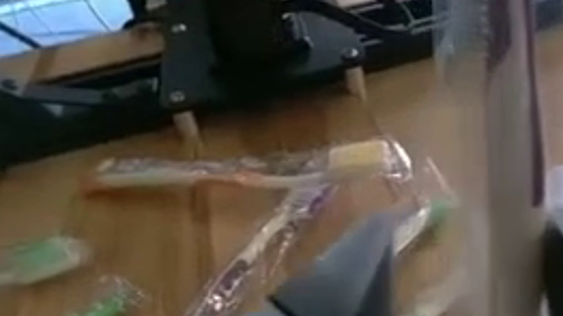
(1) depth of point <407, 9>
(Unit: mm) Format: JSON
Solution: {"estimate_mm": 477}
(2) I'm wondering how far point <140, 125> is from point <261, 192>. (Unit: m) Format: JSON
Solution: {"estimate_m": 0.115}
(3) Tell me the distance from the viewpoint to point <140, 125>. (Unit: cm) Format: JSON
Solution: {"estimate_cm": 45.2}
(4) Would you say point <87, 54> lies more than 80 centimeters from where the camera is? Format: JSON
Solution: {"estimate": false}
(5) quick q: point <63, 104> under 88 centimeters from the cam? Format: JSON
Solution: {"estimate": true}
